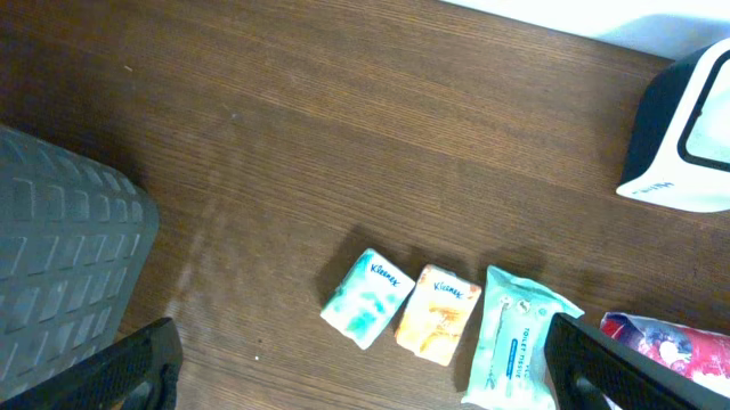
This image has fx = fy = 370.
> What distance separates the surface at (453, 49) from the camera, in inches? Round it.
Looks like 15 inches.
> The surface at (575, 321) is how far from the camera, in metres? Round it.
Roughly 0.09 metres from the viewpoint.
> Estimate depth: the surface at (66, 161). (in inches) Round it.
10 inches.
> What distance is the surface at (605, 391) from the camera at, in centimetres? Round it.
About 7 centimetres from the camera.
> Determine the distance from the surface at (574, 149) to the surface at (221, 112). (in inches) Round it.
roughly 14 inches
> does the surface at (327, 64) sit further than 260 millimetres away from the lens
yep
